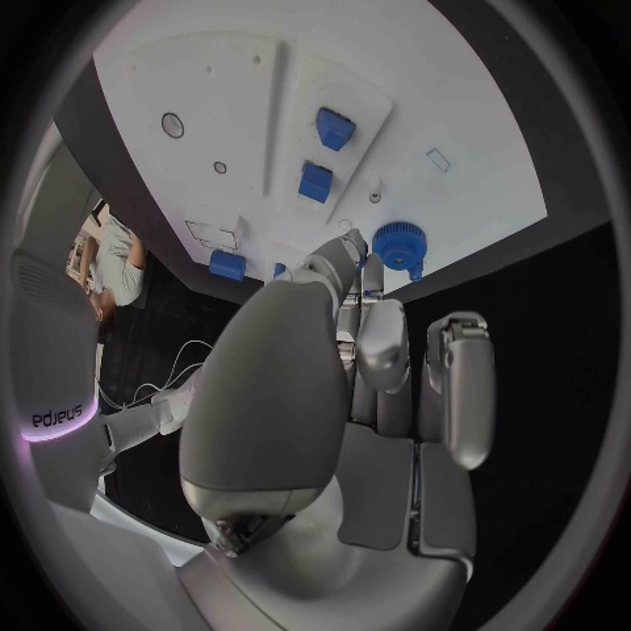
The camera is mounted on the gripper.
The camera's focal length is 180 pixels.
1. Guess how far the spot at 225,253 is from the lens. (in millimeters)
266 mm, roughly.
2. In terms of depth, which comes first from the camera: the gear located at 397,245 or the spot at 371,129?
It's the spot at 371,129.
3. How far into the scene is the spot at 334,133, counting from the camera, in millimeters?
Around 76 mm.
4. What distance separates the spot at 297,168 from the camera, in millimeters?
Depth: 118 mm.
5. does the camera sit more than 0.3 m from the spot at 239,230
No.
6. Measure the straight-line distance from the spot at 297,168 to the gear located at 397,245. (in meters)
About 0.111 m, straight-line.
